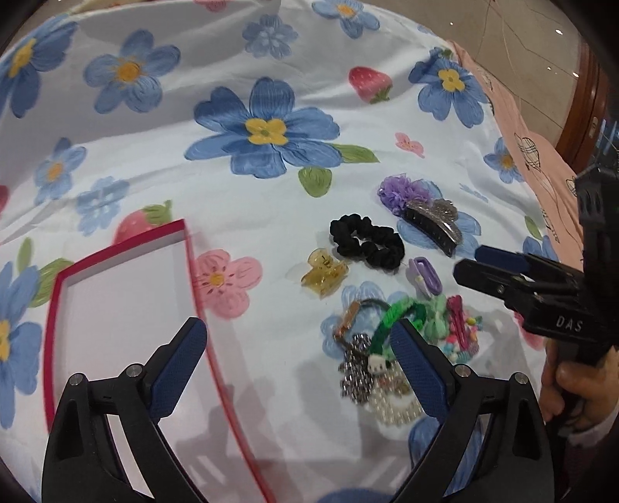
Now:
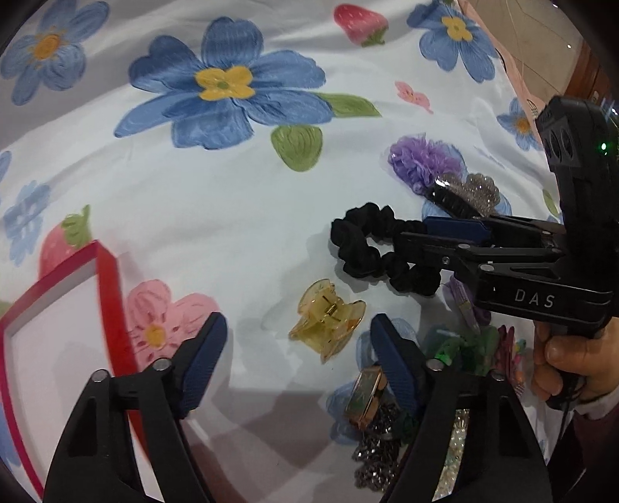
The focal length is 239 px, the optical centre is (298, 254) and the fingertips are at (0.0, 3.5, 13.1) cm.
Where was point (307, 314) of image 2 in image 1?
[313, 265]
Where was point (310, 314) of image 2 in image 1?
[314, 266]
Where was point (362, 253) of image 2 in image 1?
[347, 239]
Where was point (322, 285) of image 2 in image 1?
[321, 250]
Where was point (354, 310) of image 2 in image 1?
[339, 265]
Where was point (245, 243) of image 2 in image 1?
[278, 232]
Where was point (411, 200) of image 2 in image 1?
[390, 218]
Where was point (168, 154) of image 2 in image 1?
[229, 177]
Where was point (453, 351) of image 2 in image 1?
[407, 303]
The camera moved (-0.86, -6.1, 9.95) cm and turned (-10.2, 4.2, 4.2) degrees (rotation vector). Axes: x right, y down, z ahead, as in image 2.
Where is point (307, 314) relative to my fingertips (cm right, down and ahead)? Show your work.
Match in image 1: (313, 265)
Lens distortion: small
Corrected for the turn = (313, 265) rotated by (10.2, -4.2, -4.2) degrees = (295, 222)
Shift in y = 222 − 314 = -92 px
Pixels from centre = 222 − 254 = -32 px
Depth = (focal length × move down − pixels from centre × move ahead) / shift = (239 × (-6.1) − (-32) × 9.95) / (-92) = (-1457.9 − (-318.4)) / (-92) = -1139.5 / (-92) = 12.4 cm
Right of the camera = (x − centre x) × depth / focal length = (307 − 298) × 12.4 / 239 = 0.5 cm
Down from the camera = (y − centre y) × depth / focal length = (314 − 254) × 12.4 / 239 = 3.1 cm
Offset = (right, down, depth) − fingertips = (0.5, 3.1, 12.4) − (0.0, 3.5, 13.1) = (0.5, -0.4, -0.7) cm
Between the fingers? yes
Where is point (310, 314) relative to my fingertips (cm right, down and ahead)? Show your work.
Match in image 1: (314, 266)
Lens distortion: small
Corrected for the turn = (314, 266) rotated by (10.2, -4.2, -4.2) degrees = (296, 223)
Shift in y = 223 − 314 = -91 px
Pixels from centre = 223 − 254 = -31 px
Depth = (focal length × move down − pixels from centre × move ahead) / shift = (239 × (-6.1) − (-31) × 9.95) / (-91) = (-1457.9 − (-308.45)) / (-91) = -1149.45 / (-91) = 12.6 cm
Right of the camera = (x − centre x) × depth / focal length = (310 − 298) × 12.6 / 239 = 0.6 cm
Down from the camera = (y − centre y) × depth / focal length = (314 − 254) × 12.6 / 239 = 3.2 cm
Offset = (right, down, depth) − fingertips = (0.6, 3.2, 12.6) − (0.0, 3.5, 13.1) = (0.6, -0.3, -0.5) cm
Between the fingers? yes
